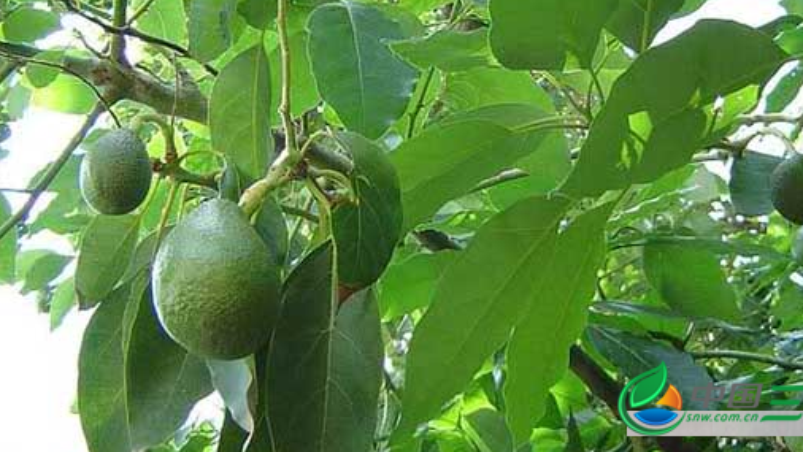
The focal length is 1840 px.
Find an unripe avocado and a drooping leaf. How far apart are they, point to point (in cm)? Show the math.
Unripe avocado: pixel (216, 283), depth ≈ 95.4 cm
Drooping leaf: pixel (478, 305), depth ≈ 109.5 cm
Gap across the image ≈ 14.2 cm
Depth gap = 109.5 - 95.4 = 14.1 cm
Straight-line distance = sqrt(gap across the image^2 + depth gap^2) = sqrt(14.2^2 + 14.1^2) = 20.0 cm
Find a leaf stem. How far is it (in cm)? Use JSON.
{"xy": [281, 35], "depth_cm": 105.4}
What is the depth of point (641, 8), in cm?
108.3
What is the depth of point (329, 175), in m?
1.063
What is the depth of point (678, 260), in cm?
147.8
